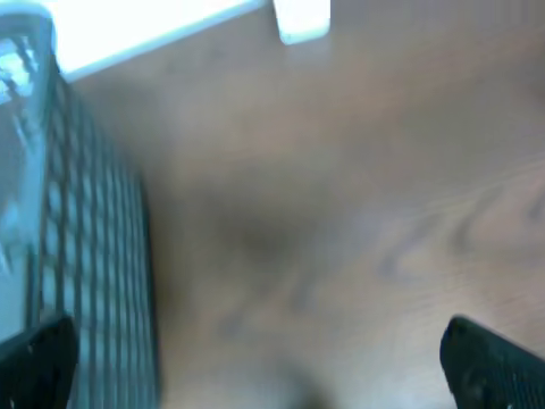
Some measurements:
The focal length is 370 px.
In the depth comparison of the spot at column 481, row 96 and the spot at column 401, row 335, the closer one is the spot at column 401, row 335.
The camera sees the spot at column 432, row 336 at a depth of 411 millimeters.
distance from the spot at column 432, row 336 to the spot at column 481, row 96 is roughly 350 millimeters
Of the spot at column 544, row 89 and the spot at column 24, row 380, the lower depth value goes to the spot at column 24, row 380.
